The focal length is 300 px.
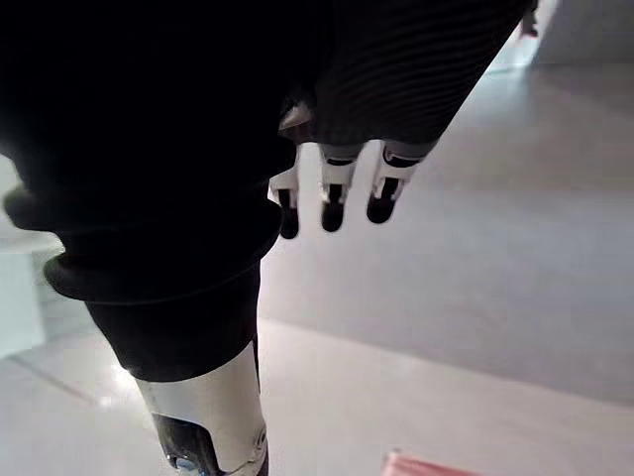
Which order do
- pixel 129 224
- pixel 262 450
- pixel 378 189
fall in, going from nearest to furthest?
pixel 129 224 < pixel 262 450 < pixel 378 189

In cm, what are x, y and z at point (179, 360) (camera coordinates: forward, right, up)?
(6.5, -2.9, -2.5)

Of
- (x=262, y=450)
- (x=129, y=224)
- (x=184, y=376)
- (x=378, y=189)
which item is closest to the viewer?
(x=129, y=224)

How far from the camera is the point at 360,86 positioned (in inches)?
2.68

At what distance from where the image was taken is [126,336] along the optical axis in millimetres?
61

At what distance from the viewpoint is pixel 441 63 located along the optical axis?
0.210ft

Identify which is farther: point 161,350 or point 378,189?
point 378,189

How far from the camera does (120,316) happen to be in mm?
60

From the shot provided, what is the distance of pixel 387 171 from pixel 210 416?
122 millimetres

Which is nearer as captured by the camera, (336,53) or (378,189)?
(336,53)

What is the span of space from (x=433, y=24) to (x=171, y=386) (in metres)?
0.094

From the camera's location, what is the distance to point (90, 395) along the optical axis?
93.5 centimetres

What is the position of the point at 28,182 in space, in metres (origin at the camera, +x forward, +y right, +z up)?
(0.045, -0.044, 0.010)

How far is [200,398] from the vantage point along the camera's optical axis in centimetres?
7.0

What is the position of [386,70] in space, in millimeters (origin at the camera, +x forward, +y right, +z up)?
(64, 17, 39)

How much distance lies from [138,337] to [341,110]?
0.232 ft

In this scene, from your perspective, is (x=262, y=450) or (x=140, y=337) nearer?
(x=140, y=337)

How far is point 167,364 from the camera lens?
2.53 inches

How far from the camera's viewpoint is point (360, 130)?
83 mm

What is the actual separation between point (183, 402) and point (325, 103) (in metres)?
0.080

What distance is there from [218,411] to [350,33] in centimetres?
8.8

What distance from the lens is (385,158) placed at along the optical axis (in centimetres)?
13.7
